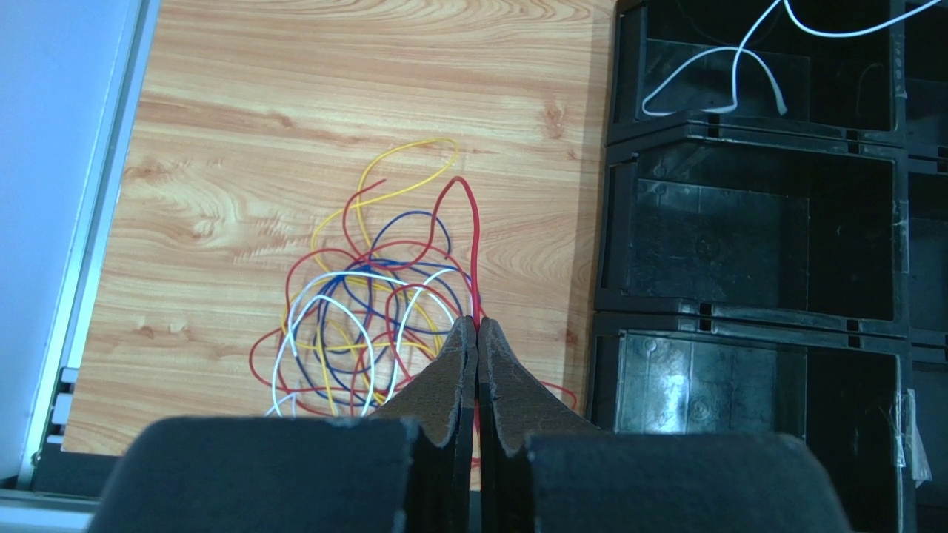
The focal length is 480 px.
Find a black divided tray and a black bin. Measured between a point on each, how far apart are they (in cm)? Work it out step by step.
Black divided tray: pixel (755, 232), depth ≈ 37.1 cm
Black bin: pixel (838, 75), depth ≈ 36.1 cm
Gap across the image ≈ 13.2 cm
Depth gap = 37.1 − 36.1 = 1.0 cm
Total distance = √(gap across the image² + depth gap²) = √(13.2² + 1.0²) = 13.2 cm
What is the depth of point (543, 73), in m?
0.387
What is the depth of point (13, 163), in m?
0.324
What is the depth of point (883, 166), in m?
0.303
